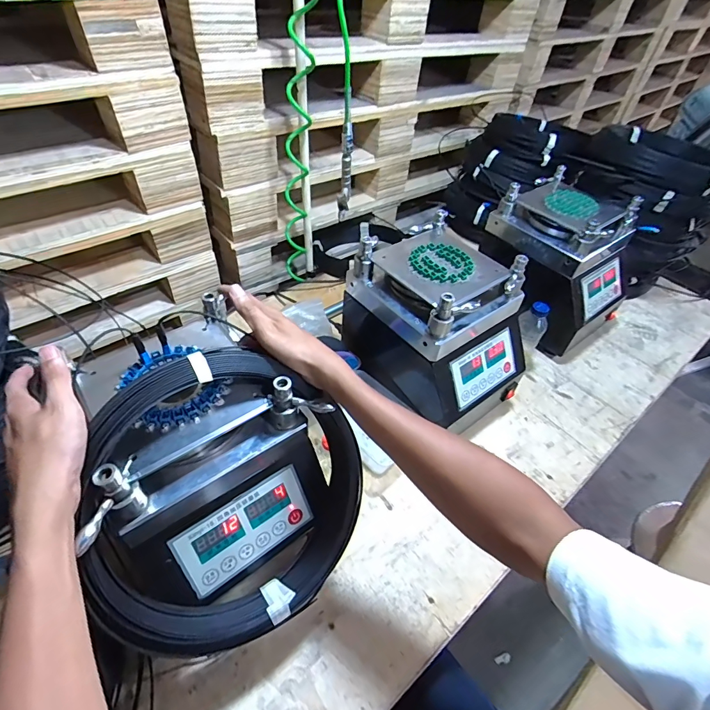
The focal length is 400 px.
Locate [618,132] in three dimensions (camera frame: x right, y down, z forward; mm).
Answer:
(619, -523, 946)

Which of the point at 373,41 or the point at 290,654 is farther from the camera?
the point at 373,41

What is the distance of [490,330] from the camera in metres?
0.728

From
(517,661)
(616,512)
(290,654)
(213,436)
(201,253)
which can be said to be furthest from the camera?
(616,512)

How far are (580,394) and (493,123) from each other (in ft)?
2.646

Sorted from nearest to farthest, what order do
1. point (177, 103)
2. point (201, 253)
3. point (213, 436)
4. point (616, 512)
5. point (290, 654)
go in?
point (213, 436)
point (290, 654)
point (177, 103)
point (201, 253)
point (616, 512)

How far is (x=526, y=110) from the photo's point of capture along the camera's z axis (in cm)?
137.0

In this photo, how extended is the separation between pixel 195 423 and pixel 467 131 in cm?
124.0

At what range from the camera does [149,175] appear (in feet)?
2.528

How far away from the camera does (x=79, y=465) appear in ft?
1.083

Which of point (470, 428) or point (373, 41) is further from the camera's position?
point (373, 41)

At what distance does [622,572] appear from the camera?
0.287 m

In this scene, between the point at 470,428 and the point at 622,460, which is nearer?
the point at 470,428

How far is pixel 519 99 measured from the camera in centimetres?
129.7

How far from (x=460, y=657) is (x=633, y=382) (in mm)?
940

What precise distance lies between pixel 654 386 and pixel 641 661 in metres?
0.819

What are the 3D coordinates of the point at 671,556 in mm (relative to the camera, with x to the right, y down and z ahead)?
(627, 398, 795)

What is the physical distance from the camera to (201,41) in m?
0.690

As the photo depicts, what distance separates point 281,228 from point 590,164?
75.8 cm

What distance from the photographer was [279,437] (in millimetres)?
456

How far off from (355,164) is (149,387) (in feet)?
3.098

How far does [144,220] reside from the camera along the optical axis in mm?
811

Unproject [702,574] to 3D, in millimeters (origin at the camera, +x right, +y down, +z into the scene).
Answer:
(667, 422, 772)
